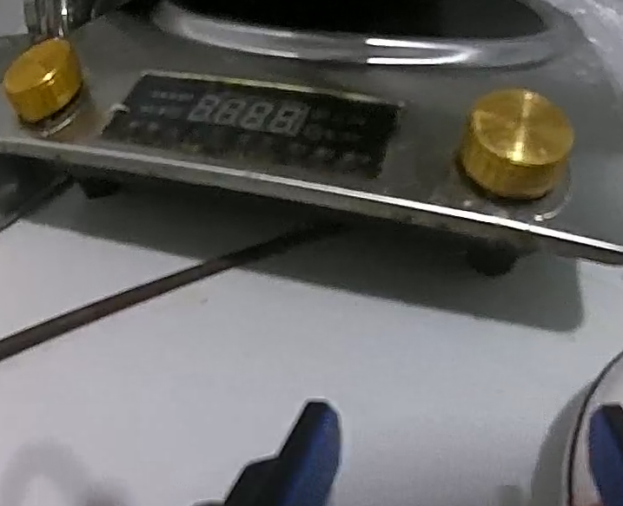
Give the 3D distance separating pixel <294, 379> and pixel <561, 21>. I need it in cm. Round it.
29cm
Checking: how far is pixel <70, 312> from my camera right now? I need it in cm. Round it.
23cm
Distance of pixel <404, 4> from the lens? I need it in cm. Round it.
27cm
Which has the larger depth value, pixel <407, 220> or pixel <563, 21>?
Pixel <563, 21>
If I'm looking through this camera, how far away is pixel <561, 21>? I need it in cm. Round it.
31cm
How far away from the viewer does pixel <294, 379> sit? I need it in cm. Round it.
20cm
What's the range from the camera to pixel <325, 97>? I need it in cm. Round it.
22cm
